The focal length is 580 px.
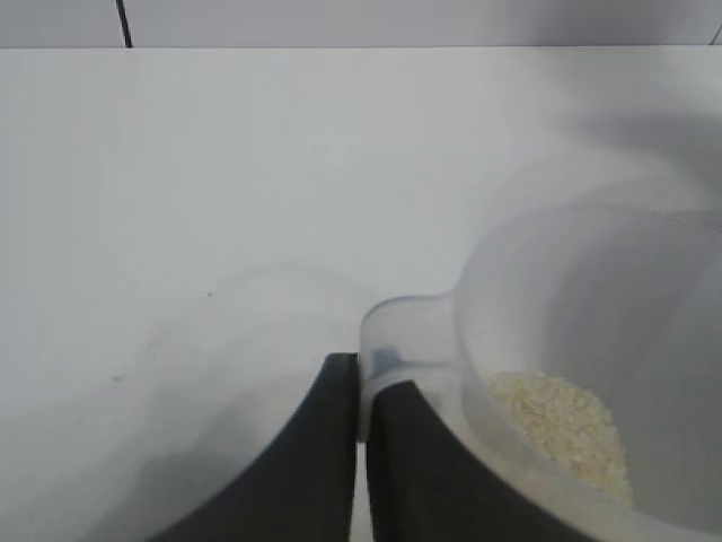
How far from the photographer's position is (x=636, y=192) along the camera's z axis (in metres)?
0.279

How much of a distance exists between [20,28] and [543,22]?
0.301 metres

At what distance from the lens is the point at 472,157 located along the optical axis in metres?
0.288

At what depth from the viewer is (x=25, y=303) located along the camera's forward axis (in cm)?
20.1

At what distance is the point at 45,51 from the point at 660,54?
372mm

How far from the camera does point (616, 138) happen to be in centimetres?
31.1

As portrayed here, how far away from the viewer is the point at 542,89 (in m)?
0.340

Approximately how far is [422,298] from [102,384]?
0.113m

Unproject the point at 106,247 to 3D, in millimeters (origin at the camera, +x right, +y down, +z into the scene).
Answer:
(-99, -2, 222)

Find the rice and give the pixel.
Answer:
(557,422)

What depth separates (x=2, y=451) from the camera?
0.546 feet

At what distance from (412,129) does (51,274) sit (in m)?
0.178

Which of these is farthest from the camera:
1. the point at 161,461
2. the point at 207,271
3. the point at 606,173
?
the point at 606,173

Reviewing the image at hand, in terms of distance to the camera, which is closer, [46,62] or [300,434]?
[300,434]

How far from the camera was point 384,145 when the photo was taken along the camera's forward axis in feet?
0.942

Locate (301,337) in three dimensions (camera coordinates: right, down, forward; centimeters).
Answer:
(-2.4, 2.9, 20.4)

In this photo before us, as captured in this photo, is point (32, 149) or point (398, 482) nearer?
point (398, 482)

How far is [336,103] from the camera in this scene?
0.307m
